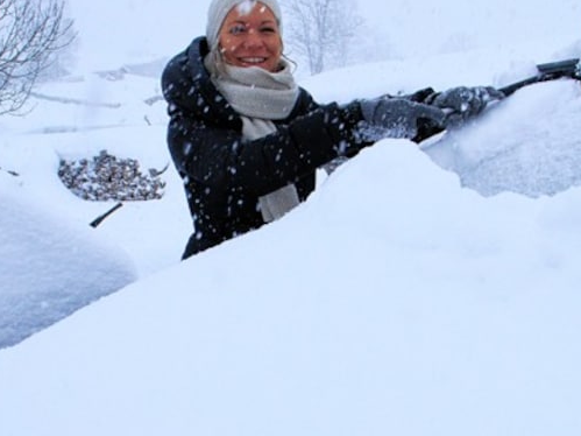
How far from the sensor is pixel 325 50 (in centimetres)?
2614

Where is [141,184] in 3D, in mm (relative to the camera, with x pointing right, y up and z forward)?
(-2655, 590, 8949)

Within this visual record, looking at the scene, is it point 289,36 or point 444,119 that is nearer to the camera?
point 444,119

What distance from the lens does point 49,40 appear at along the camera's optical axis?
887 centimetres

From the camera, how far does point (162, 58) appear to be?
45936 millimetres

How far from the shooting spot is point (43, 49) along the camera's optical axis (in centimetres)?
890

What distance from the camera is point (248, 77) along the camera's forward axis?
61.8 inches

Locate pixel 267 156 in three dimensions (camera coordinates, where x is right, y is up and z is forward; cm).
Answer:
(-6, 16, 133)

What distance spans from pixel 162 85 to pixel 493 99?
1010 millimetres

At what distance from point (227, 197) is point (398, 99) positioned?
58cm

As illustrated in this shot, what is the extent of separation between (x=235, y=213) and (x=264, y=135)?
273 mm

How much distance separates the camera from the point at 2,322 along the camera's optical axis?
6.50 feet

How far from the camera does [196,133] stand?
1.47 meters

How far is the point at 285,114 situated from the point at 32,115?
1655cm

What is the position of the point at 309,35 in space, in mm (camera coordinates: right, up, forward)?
(900, 9061, 25406)

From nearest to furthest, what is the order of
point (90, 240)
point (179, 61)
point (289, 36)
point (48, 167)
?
point (179, 61), point (90, 240), point (48, 167), point (289, 36)

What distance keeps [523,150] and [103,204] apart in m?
7.73

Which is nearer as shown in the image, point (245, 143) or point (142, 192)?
point (245, 143)

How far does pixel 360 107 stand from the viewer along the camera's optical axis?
140 cm

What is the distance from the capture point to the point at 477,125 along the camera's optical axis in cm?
151

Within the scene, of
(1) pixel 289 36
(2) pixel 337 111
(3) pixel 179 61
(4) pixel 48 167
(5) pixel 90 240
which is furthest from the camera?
(1) pixel 289 36

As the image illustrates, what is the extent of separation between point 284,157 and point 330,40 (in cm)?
2586

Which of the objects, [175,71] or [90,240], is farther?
[90,240]
